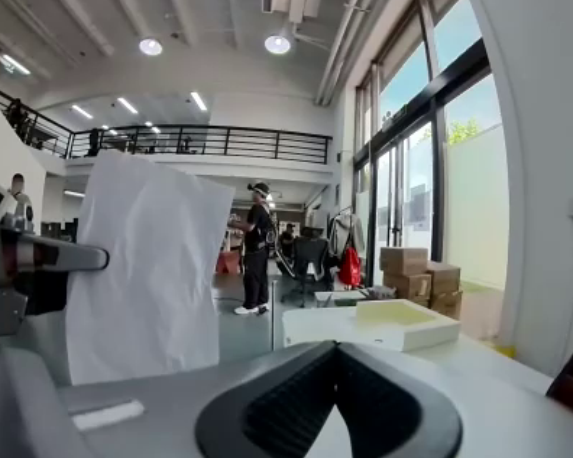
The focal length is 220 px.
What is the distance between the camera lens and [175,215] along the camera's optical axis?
0.306m

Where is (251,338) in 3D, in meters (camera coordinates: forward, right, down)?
(2.099, -0.390, 1.097)

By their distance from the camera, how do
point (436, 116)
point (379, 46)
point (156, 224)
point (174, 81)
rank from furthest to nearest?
point (174, 81) → point (379, 46) → point (436, 116) → point (156, 224)

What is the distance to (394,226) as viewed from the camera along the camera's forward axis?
2505 millimetres

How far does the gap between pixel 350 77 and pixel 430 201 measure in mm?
3744

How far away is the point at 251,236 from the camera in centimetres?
279.1

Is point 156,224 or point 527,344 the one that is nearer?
point 156,224

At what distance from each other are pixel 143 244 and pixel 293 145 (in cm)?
553.7

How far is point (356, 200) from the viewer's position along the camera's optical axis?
4133 mm

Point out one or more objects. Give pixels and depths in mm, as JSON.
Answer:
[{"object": "railed mezzanine", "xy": [206, 137], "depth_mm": 5432}]

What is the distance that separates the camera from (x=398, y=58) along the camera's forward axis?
8.700 ft

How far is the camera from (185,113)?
19.196 ft

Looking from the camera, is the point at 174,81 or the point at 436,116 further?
the point at 174,81

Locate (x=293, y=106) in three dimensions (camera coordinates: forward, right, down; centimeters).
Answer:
(541.8, 6.5, -325.4)

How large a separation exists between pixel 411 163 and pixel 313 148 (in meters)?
3.499

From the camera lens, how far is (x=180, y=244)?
1.009ft

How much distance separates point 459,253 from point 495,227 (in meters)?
0.430

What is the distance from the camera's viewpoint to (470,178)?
1.345m
